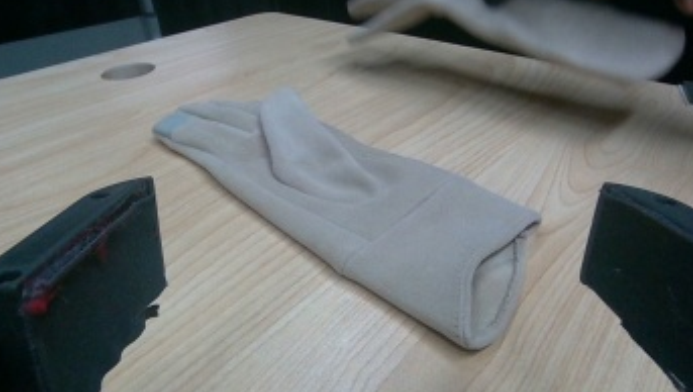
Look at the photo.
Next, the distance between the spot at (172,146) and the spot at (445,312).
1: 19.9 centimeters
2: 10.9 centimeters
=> 1: 19.9 centimeters
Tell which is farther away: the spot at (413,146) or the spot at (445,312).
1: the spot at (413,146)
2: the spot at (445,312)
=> 1: the spot at (413,146)
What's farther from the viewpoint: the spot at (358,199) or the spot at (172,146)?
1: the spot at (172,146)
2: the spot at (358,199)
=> 1: the spot at (172,146)
